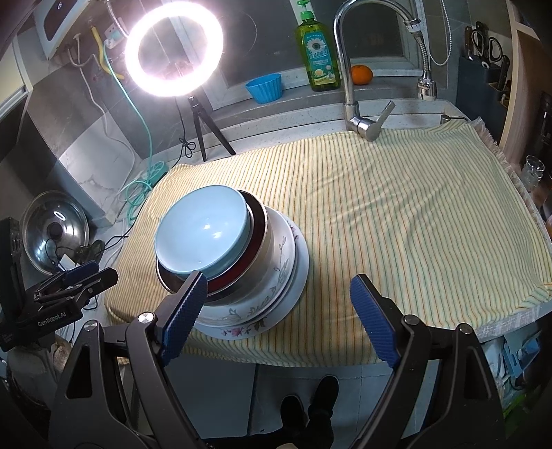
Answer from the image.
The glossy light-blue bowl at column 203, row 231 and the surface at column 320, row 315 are 165mm apart.
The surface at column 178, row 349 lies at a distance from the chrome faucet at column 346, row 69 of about 472mm.
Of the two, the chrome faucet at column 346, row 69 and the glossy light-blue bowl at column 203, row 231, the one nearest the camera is the glossy light-blue bowl.
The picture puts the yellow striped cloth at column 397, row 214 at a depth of 281mm.
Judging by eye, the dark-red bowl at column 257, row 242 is 196mm from the camera.
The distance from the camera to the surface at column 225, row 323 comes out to 220mm.
